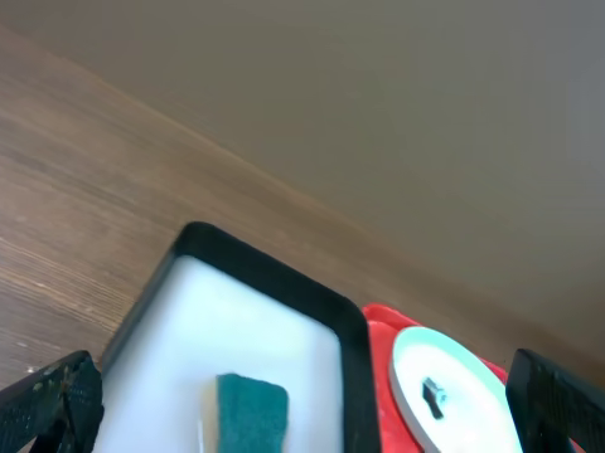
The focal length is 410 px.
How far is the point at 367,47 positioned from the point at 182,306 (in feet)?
1.301

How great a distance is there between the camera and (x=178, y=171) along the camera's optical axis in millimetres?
466

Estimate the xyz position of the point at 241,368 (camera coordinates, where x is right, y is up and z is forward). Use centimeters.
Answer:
(-4.5, -10.5, 30.1)

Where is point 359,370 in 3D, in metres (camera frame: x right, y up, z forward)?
(0.048, -0.122, 0.344)

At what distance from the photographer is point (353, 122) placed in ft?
1.870

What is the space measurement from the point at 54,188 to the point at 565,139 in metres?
0.635

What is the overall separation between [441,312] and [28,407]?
1.854 ft

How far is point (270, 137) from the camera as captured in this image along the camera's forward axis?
22.92 inches

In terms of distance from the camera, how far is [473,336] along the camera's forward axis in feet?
1.871

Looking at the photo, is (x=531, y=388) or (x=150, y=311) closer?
(x=531, y=388)

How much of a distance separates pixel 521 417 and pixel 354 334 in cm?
29.3

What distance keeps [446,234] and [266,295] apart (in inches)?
15.46

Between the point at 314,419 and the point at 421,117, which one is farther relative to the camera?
the point at 421,117

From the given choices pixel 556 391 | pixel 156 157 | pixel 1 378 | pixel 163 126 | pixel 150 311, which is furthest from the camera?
pixel 163 126

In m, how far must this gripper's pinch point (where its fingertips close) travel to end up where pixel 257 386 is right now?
0.183

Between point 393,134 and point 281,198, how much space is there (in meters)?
0.183

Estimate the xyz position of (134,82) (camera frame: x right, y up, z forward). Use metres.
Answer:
(-0.225, 0.193, 0.545)

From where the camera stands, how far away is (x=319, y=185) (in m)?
0.620

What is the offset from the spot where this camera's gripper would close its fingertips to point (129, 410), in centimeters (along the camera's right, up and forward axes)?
(-9.9, -7.2, 13.8)

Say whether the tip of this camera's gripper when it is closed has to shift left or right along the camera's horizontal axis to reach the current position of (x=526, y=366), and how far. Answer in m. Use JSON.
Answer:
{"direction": "right", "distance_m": 0.049}

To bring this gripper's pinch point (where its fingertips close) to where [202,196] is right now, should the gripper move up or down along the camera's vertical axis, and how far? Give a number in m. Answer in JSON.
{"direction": "up", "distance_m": 0.067}

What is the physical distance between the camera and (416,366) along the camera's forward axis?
16.77 inches

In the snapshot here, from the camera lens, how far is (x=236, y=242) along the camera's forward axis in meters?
0.359

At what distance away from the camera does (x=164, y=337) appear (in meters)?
0.284

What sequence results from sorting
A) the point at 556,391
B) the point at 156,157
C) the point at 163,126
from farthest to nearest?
the point at 163,126, the point at 156,157, the point at 556,391

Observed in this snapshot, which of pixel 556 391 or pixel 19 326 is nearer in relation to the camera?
pixel 556 391

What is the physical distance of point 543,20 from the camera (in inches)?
19.78
